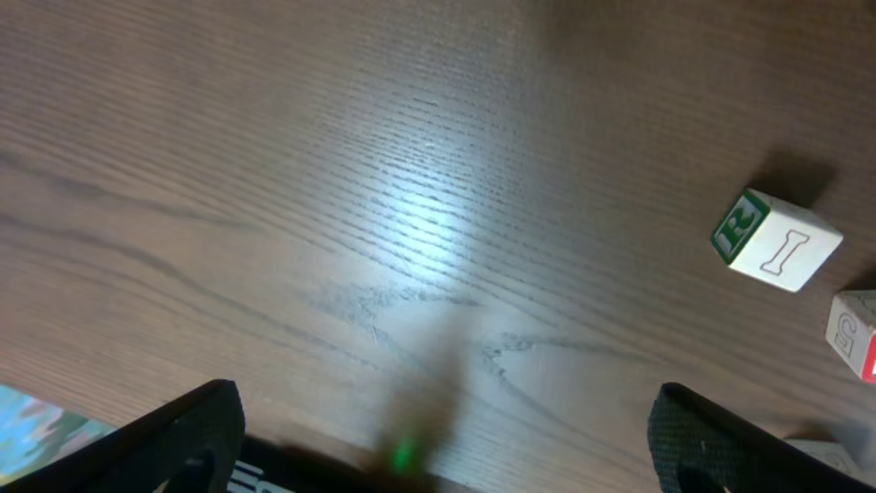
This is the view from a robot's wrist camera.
how much distance between gripper fingers and the cube at 774,240
A rough figure will do. -> 17 centimeters
